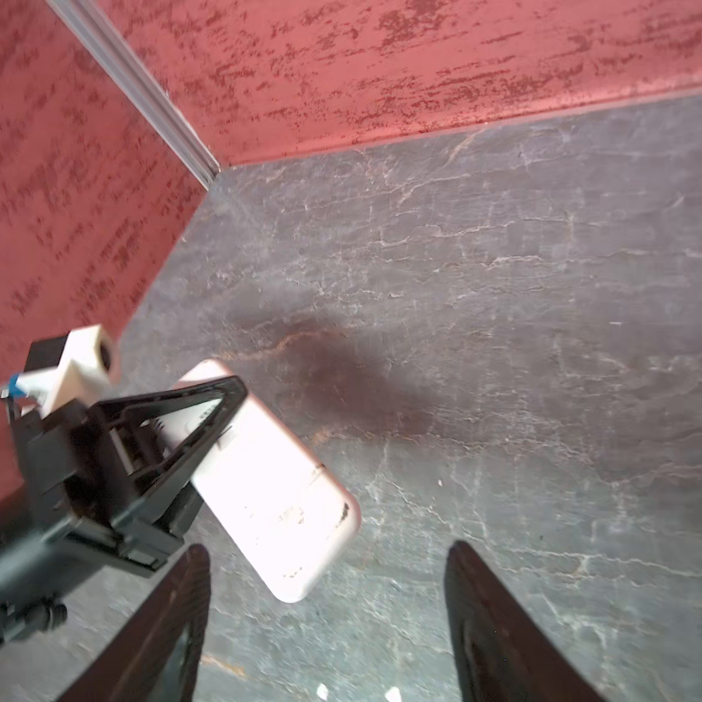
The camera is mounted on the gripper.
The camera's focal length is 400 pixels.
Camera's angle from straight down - 38°
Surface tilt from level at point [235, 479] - 22°
